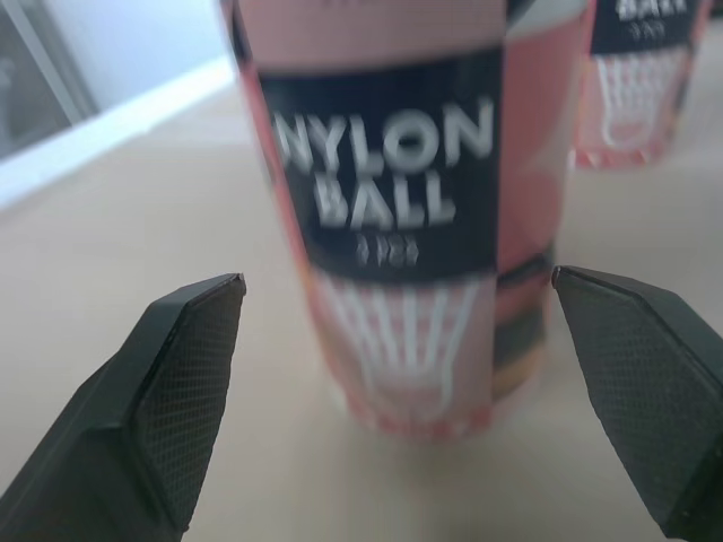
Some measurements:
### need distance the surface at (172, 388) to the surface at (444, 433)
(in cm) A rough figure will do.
approx. 7 centimeters

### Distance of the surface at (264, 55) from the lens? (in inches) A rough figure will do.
approx. 3 inches

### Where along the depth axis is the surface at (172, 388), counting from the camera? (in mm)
approx. 64 millimeters

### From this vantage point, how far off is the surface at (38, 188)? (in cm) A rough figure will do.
approx. 32 centimeters

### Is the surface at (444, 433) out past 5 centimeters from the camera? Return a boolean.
true

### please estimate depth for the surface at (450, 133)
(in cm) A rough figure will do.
approx. 7 centimeters

